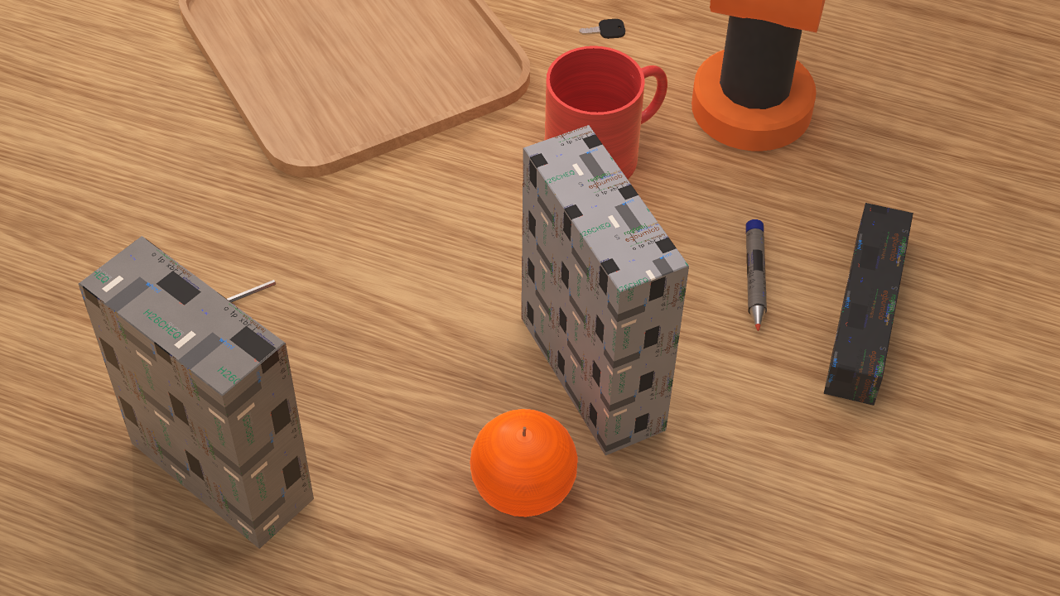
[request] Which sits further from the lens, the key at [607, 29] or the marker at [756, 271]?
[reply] key
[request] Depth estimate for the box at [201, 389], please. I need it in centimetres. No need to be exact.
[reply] 110
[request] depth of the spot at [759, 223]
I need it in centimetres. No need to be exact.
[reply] 143
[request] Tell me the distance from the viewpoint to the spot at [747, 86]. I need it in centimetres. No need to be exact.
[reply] 148
